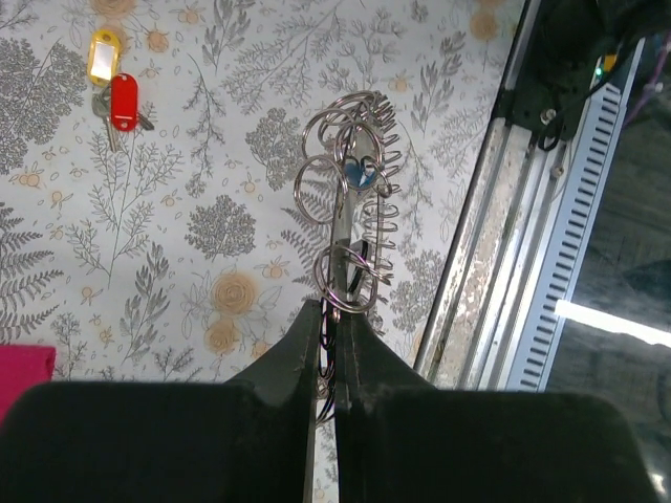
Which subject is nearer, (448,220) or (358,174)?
(358,174)

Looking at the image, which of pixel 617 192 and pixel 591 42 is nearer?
pixel 591 42

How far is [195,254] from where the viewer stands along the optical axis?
367 millimetres

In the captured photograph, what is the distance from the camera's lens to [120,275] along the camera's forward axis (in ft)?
1.180

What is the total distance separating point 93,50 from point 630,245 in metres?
0.543

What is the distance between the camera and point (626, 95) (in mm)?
415

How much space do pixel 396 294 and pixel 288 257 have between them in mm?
107

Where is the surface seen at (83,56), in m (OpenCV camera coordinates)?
(-0.227, -0.179, 0.358)

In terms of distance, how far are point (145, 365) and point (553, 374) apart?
0.388 metres

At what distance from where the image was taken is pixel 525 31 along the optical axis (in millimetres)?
402

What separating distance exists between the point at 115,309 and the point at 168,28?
0.258 m

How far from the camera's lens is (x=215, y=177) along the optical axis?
0.369 metres

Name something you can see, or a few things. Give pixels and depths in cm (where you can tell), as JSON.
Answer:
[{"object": "keys", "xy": [106, 94], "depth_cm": 35.9}, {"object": "keyring", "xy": [346, 211]}, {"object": "bench", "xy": [189, 157], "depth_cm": 36.7}]

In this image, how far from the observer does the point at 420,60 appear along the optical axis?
391mm

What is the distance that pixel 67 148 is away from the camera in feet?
1.168

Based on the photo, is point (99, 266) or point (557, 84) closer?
point (99, 266)

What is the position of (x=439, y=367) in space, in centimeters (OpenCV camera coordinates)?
(9.8, 10.6, 39.0)

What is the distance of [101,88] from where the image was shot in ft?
1.177
